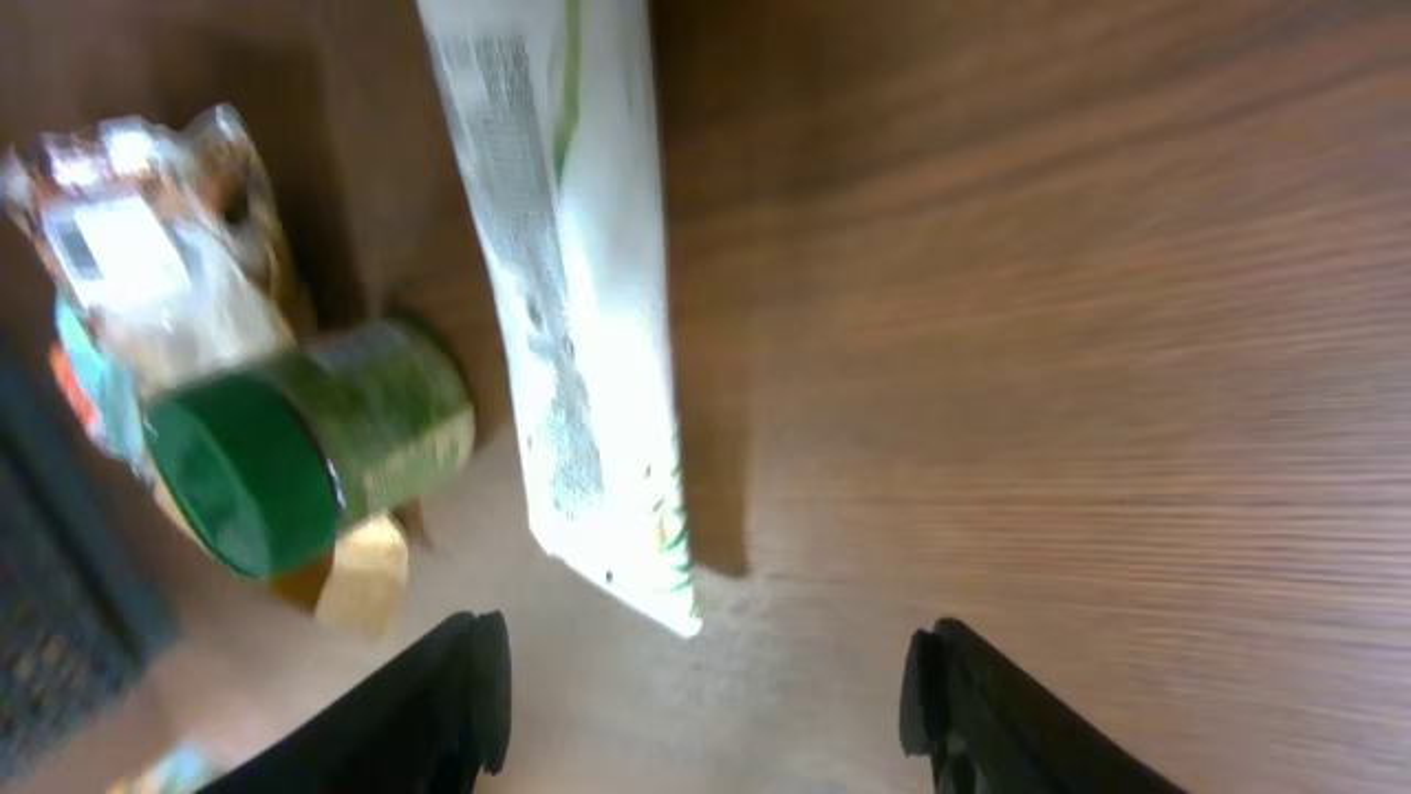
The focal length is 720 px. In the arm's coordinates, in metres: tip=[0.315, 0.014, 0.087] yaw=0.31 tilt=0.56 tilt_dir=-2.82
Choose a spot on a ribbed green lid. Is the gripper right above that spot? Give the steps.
Ribbed green lid: at (232, 448)
Where the gripper would land: (916, 398)
Gap right in the picture ≈ -0.165 m
Gap up in the picture ≈ -0.027 m
Picture right, in the arm's axes = (cos(yaw), sin(yaw)) = (cos(0.31), sin(0.31)) = (0.952, 0.305)
Picture up, in the arm's axes = (-sin(yaw), cos(yaw)) = (-0.305, 0.952)
Move = gap right · picture right + gap up · picture up = -0.165 · (0.952, 0.305) + (-0.027) · (-0.305, 0.952) = (-0.149, -0.076) m
Target = tip + move = (0.315, 0.014) + (-0.149, -0.076) = (0.166, -0.062) m
Length of the move = √((-0.149)² + (-0.076)²) = 0.167 m
Lined up (within 0.02 m)? 0.167 ≥ 0.02, so no
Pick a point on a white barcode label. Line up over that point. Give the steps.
White barcode label: at (120, 256)
Where the gripper would land: (916, 398)
Gap right in the picture ≈ -0.323 m
Gap up in the picture ≈ -0.002 m
Picture right, in the arm's axes = (cos(yaw), sin(yaw)) = (cos(0.31), sin(0.31)) = (0.952, 0.305)
Picture up, in the arm's axes = (-sin(yaw), cos(yaw)) = (-0.305, 0.952)
Move = gap right · picture right + gap up · picture up = -0.323 · (0.952, 0.305) + (-0.002) · (-0.305, 0.952) = (-0.307, -0.100) m
Target = tip + move = (0.315, 0.014) + (-0.307, -0.100) = (0.008, -0.086) m
Length of the move = √((-0.307)² + (-0.100)²) = 0.323 m
Lined up to begin with (within 0.02 m)? 0.323 ≥ 0.02, so no
